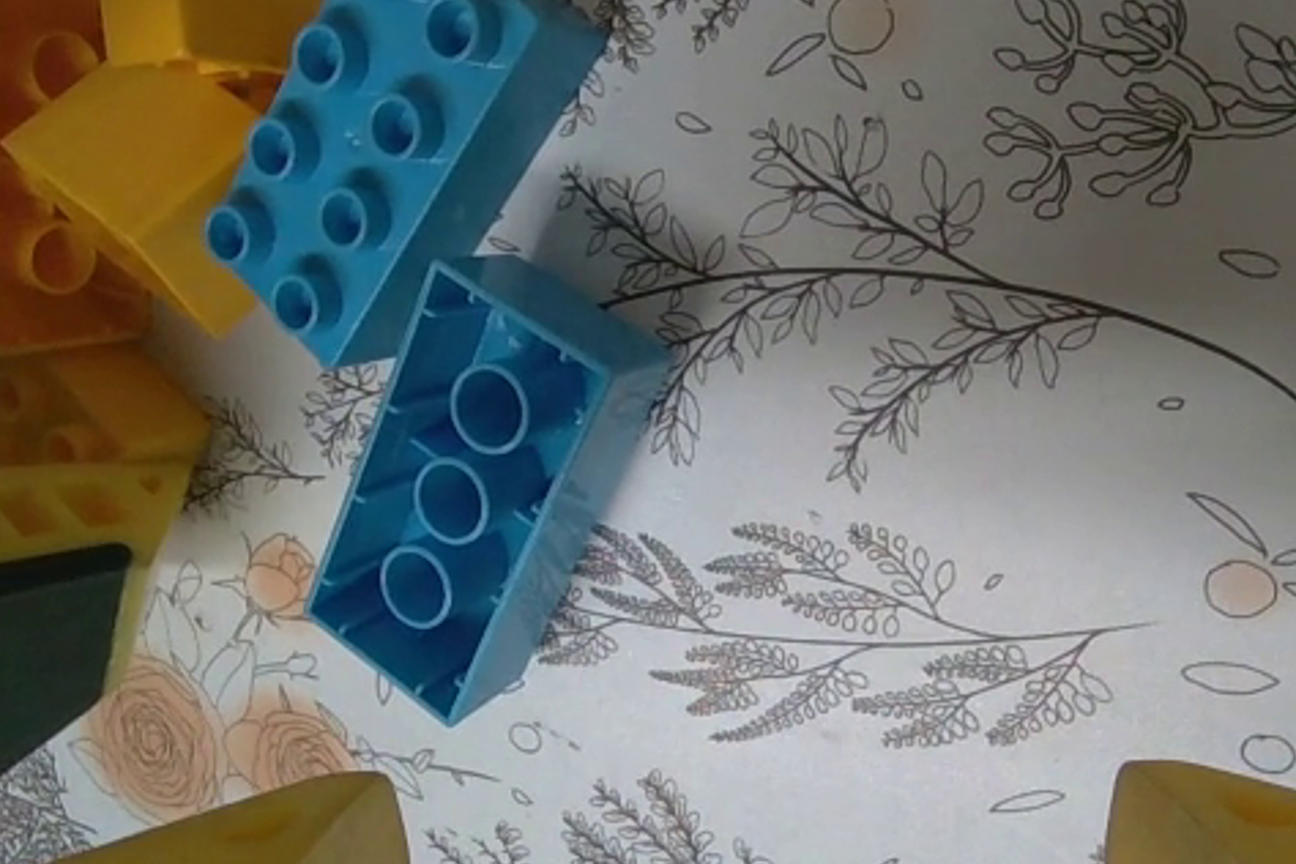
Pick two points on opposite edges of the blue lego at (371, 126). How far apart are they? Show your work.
Actual span ≈ 3.4 cm
Opposite edges: (289, 73), (498, 208)
Apparent span = √((498 - 289)² + (208 - 73)²) = 249 px
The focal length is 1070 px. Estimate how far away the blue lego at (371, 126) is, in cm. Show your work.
Depth = focal length · actual span / apparent span = 1070 · 3.4 / 249 = 14.6 cm
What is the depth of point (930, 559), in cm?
15.2
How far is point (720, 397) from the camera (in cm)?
16.1
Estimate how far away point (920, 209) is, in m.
0.144
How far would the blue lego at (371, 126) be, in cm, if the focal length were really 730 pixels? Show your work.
Depth = focal length · actual span / apparent span = 730 · 3.4 / 249 = 10.0 cm
